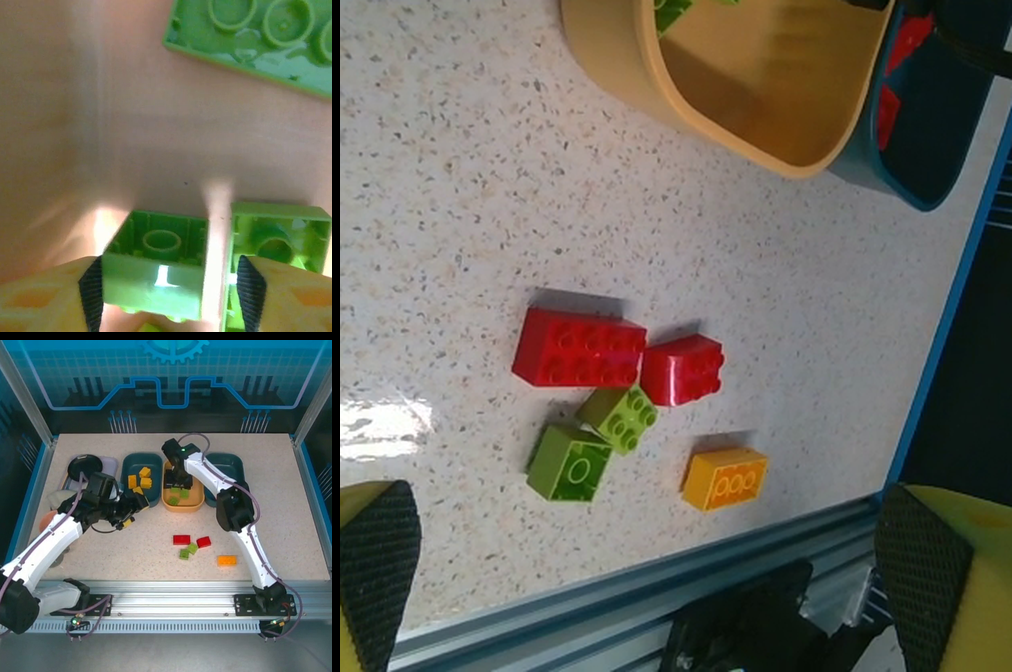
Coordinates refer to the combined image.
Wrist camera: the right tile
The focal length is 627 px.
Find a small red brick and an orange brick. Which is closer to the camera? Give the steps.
Small red brick: at (685, 368), depth ~ 35.1 cm
Orange brick: at (724, 477), depth ~ 40.8 cm
Depths: 35.1 < 40.8
Answer: small red brick
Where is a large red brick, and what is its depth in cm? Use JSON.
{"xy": [579, 347], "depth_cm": 29.0}
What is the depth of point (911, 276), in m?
0.595
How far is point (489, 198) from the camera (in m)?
0.258
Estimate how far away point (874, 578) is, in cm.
76.0
